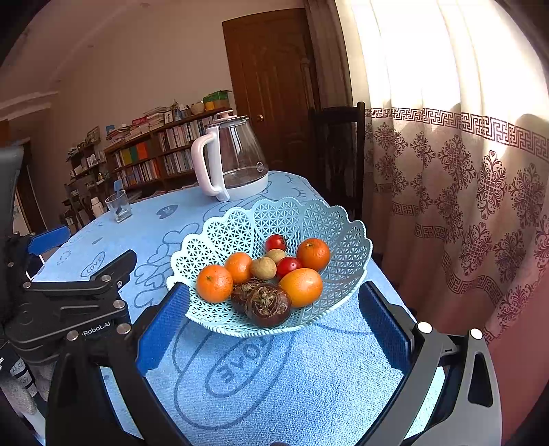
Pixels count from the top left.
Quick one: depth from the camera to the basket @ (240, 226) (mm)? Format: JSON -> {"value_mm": 303}
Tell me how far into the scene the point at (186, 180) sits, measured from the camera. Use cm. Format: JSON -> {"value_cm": 206.1}
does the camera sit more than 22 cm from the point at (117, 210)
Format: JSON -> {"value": true}
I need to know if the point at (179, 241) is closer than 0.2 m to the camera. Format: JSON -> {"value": false}
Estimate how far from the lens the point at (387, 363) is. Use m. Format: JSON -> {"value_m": 0.123}
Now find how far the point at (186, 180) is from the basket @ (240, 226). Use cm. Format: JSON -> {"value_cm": 201.1}
